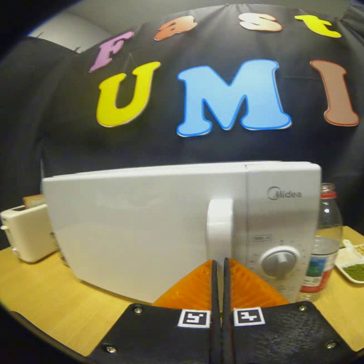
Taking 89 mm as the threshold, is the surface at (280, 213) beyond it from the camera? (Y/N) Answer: Y
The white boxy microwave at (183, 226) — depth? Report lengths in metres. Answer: 0.171 m or so.
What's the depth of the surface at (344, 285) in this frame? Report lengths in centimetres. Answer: About 16.0 cm.
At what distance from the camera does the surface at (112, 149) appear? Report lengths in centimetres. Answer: Looks like 65.5 cm.
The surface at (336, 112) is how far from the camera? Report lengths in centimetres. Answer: Close to 38.5 cm.
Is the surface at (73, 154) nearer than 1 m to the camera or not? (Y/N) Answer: Y
